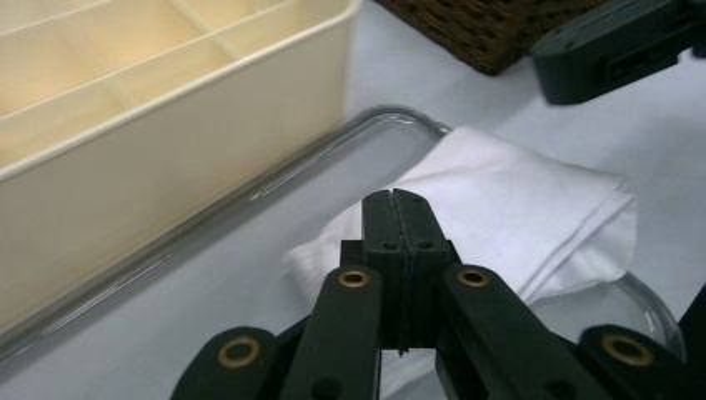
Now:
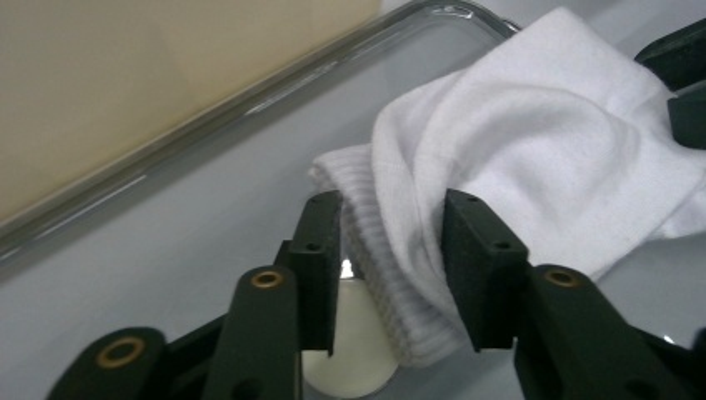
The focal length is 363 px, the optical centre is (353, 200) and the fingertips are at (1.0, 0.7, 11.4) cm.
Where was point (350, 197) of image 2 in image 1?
[314, 280]
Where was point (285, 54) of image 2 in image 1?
[268, 160]
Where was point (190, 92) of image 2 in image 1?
[192, 198]
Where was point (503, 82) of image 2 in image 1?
[436, 176]
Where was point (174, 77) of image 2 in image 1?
[181, 189]
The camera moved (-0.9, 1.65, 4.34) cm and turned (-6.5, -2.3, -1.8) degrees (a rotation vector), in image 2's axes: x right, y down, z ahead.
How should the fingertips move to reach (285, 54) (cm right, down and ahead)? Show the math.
Match in image 1: (268, 160)
Lens distortion: small
Without the rotation = (268, 160) rotated by (6.5, 2.3, 1.8) degrees = (284, 116)
Shift in y = 116 − 54 = 62 px
Pixels from centre = 116 − 200 = -84 px
Depth = (focal length × move down − pixels from centre × move ahead) / shift = (363 × 1.65 − (-84) × 4.34) / 62 = (598.95 − (-364.56)) / 62 = 963.51 / 62 = 15.5 cm
Right of the camera = (x − centre x) × depth / focal length = (285 − 353) × 15.5 / 363 = -2.9 cm
Down from the camera = (y − centre y) × depth / focal length = (54 − 200) × 15.5 / 363 = -6.2 cm
From the fingertips = (right, down, depth) − fingertips = (-2.9, -6.2, 15.5) − (1.0, 0.7, 11.4) = (-3.9, -6.9, 4.1) cm
Is that point where the fingertips would close? no
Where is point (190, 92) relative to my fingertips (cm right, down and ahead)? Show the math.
Match in image 1: (192, 198)
Lens distortion: small
Without the rotation = (192, 198) rotated by (6.5, 2.3, 1.8) degrees = (209, 152)
Shift in y = 152 − 92 = 60 px
Pixels from centre = 152 − 200 = -48 px
Depth = (focal length × move down − pixels from centre × move ahead) / shift = (363 × 1.65 − (-48) × 4.34) / 60 = (598.95 − (-208.32)) / 60 = 807.27 / 60 = 13.5 cm
Right of the camera = (x − centre x) × depth / focal length = (190 − 353) × 13.5 / 363 = -6.1 cm
Down from the camera = (y − centre y) × depth / focal length = (92 − 200) × 13.5 / 363 = -4.0 cm
From the fingertips = (right, down, depth) − fingertips = (-6.1, -4.0, 13.5) − (1.0, 0.7, 11.4) = (-7.1, -4.7, 2.1) cm
Is that point where the fingertips would close? no
